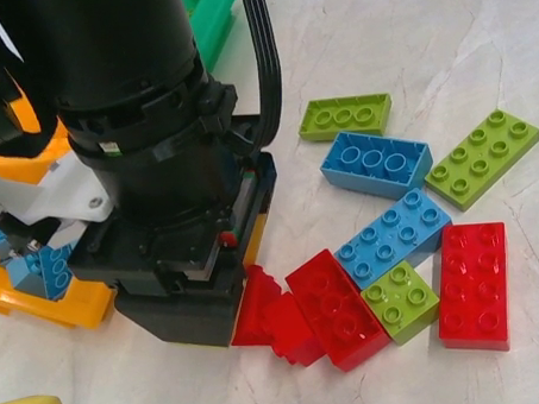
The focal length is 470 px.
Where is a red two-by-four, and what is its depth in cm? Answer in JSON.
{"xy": [475, 283], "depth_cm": 23.5}
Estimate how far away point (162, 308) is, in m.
0.215
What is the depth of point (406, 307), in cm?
24.5
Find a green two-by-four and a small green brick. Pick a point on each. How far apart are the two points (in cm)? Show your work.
Green two-by-four: at (482, 157), depth ≈ 27.6 cm
Small green brick: at (401, 300), depth ≈ 24.7 cm
Gap across the image ≈ 9.8 cm
Depth gap = 27.6 − 24.7 = 2.9 cm
Distance = √(gap across the image² + depth gap²) = √(9.8² + 2.9²) = 10.2 cm
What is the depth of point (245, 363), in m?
0.293
